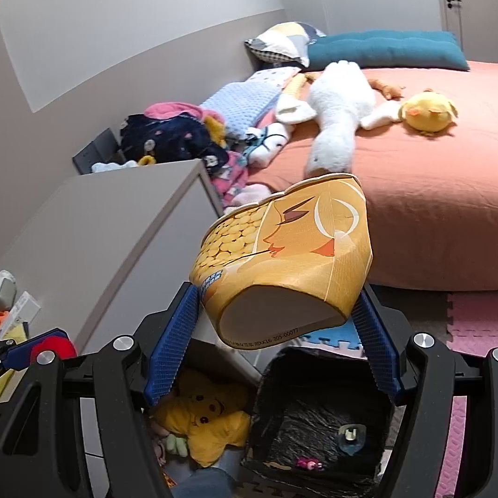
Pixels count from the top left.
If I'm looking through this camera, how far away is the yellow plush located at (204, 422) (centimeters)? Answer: Approximately 68.0 centimeters.
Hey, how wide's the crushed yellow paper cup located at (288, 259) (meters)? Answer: Approximately 0.070 meters.
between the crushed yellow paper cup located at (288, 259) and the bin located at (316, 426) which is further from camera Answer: The bin.
